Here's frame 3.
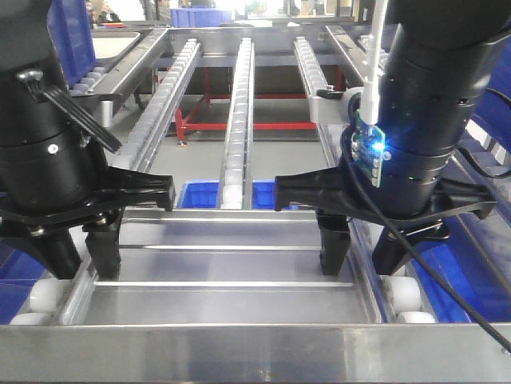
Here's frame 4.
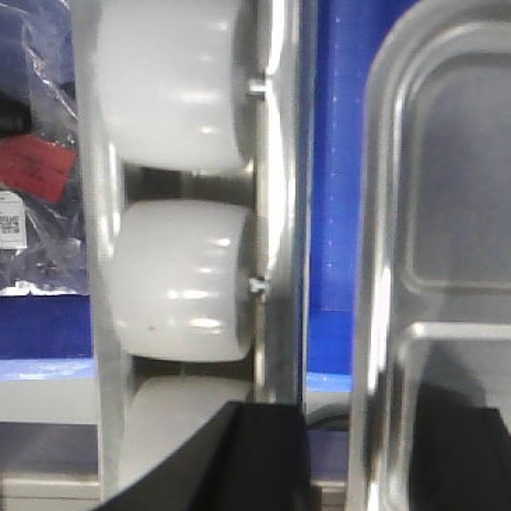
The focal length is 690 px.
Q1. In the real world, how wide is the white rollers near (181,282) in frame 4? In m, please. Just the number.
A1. 0.026

